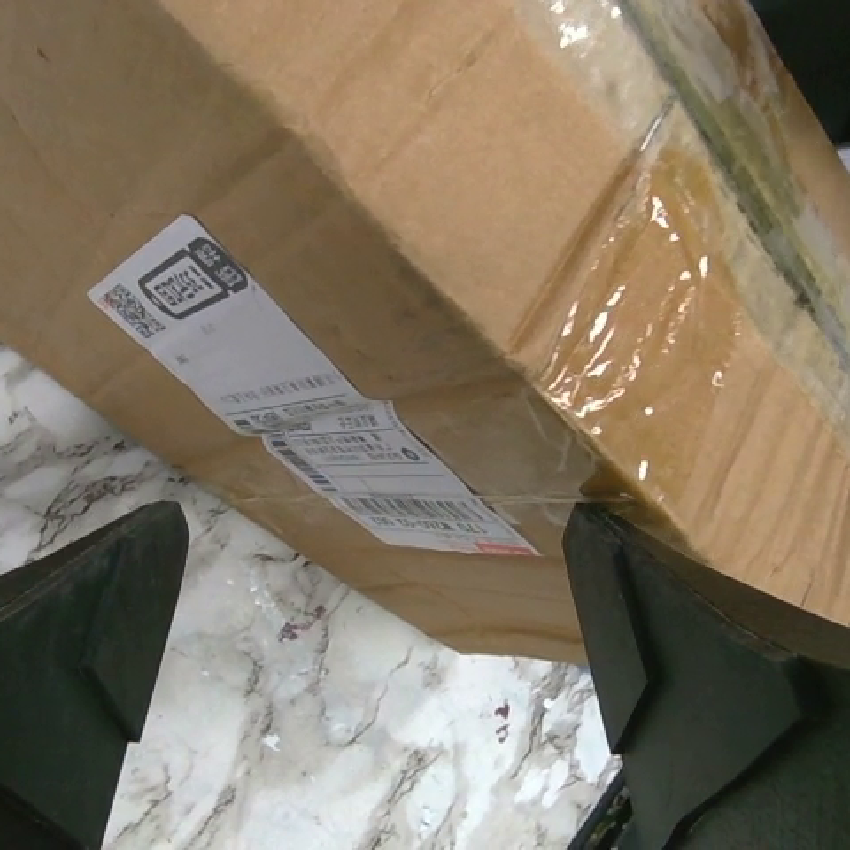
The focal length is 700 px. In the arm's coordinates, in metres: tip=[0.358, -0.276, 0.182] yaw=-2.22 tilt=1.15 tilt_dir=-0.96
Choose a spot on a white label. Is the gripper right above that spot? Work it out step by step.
White label: pixel (177, 296)
Spot straight below the gripper: (165, 538)
Gap right in the image ≈ -0.040 m
Gap up in the image ≈ 0.048 m
Image right, in the arm's axes = (cos(yaw), sin(yaw)) = (cos(-2.22), sin(-2.22)) = (-0.605, -0.797)
Image up, in the arm's axes = (-sin(yaw), cos(yaw)) = (0.797, -0.605)
Move = gap right · image right + gap up · image up = -0.040 · (-0.605, -0.797) + 0.048 · (0.797, -0.605) = (0.062, 0.003) m
Target = tip + move = (0.358, -0.276) + (0.062, 0.003) = (0.420, -0.273) m
Distance to move = √(0.062² + 0.003²) = 0.062 m
Lined up (within 0.02 m)? 0.062 ≥ 0.02, so no
